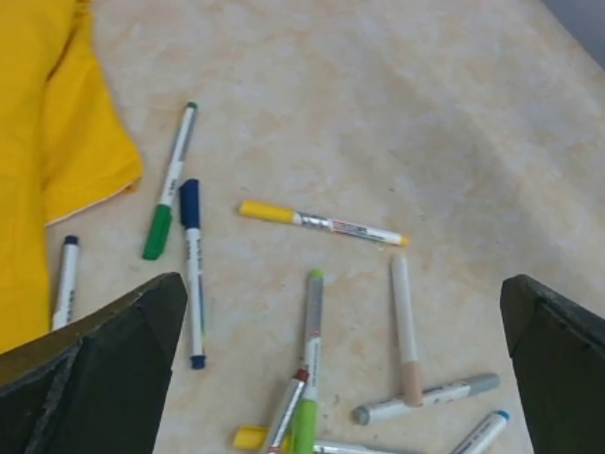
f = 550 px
Estimate the distance that separates point (306,210) and point (587,205). (in millimeters) Use a full sentence. -> The direct distance between point (306,210) and point (587,205) works out to 311 mm.
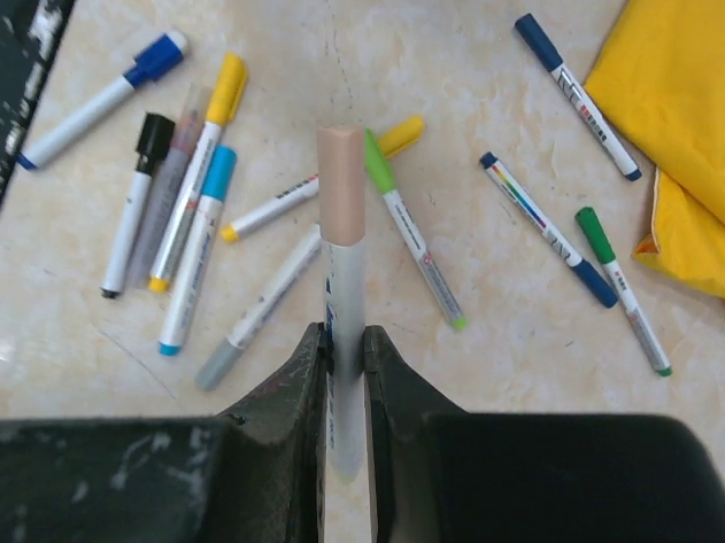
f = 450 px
Estimate the distance that separates point (686,150) and point (297,507). (in millimeters) Use a full sentence. -> The direct distance between point (686,150) and point (297,507) works out to 362 mm.
